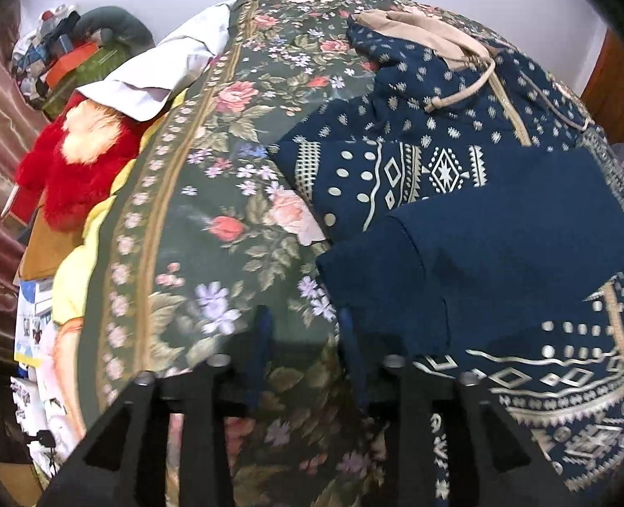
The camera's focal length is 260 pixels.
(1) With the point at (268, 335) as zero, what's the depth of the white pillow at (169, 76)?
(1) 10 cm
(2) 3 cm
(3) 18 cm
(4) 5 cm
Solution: 3
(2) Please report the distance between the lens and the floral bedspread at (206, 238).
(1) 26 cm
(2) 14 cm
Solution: 2
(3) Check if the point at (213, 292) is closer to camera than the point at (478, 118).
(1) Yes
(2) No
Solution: 1
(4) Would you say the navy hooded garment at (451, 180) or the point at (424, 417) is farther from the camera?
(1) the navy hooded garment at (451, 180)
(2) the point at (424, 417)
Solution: 1
